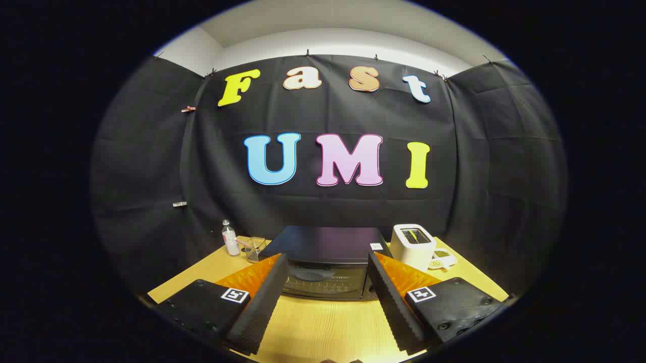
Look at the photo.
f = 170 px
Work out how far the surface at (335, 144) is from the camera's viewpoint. About 84.5 centimetres.
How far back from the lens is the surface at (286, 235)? 46.0 centimetres from the camera.
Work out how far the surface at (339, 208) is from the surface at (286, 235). Somewhere around 45.7 centimetres.
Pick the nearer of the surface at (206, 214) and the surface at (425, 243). The surface at (425, 243), it seems.
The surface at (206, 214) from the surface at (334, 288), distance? Roughly 89.0 centimetres.
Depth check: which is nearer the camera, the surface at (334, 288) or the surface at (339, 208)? The surface at (334, 288) sits closer.
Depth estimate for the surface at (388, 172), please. 86.6 centimetres or so.
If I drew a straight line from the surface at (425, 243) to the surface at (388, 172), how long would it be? approx 52.8 centimetres
